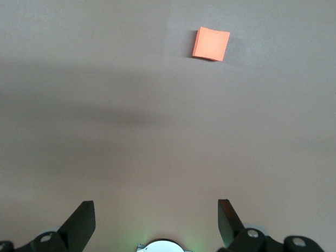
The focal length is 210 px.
delta depth the orange block seen at (210, 44) vs the surface at (51, 235) (centimeters)?

33.8

Check whether the distance from the camera to the surface at (116, 202) is below 140 cm.

yes

Tell me the distance from the camera to the surface at (131, 48). (in centimeters)

50.4

What depth would a depth sensor at the camera report for the surface at (177, 96) (centimeters)?

53.6

Give the depth of the surface at (240, 208) relative to the camera. (in centimeters)

63.7

